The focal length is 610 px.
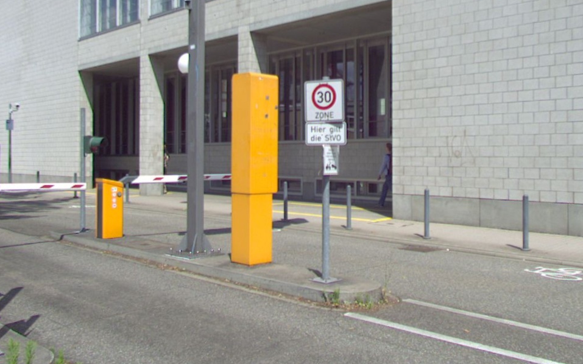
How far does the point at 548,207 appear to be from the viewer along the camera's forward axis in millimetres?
10862

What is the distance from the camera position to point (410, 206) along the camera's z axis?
12980mm

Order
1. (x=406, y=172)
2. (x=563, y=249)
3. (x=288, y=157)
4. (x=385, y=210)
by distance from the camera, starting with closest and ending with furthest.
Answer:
(x=563, y=249) < (x=406, y=172) < (x=385, y=210) < (x=288, y=157)

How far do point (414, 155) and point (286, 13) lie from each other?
5.34m

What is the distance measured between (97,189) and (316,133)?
476 centimetres

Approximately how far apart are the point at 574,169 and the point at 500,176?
4.53ft

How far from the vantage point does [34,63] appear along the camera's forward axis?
90.2 ft

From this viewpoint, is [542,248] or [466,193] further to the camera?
[466,193]

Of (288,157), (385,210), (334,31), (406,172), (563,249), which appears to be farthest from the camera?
(288,157)

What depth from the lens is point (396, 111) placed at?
28.3 meters

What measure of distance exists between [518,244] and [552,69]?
3.40 m

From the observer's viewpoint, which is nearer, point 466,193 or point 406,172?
point 466,193

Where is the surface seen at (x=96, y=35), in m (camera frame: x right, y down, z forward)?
(-7.48, -5.47, 23.14)

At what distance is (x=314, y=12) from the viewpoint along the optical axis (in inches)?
586

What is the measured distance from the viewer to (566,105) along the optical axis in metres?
10.6

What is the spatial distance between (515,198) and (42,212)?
10303mm

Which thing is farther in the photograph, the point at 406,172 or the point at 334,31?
the point at 334,31

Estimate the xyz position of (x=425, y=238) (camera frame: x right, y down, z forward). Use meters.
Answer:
(2.22, 0.91, 10.11)

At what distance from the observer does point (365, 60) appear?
1756 centimetres

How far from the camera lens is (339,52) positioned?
771 inches

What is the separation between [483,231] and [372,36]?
27.2ft

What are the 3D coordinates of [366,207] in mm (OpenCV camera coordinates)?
(1871, 600, 15181)

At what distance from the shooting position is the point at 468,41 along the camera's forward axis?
11.8 meters
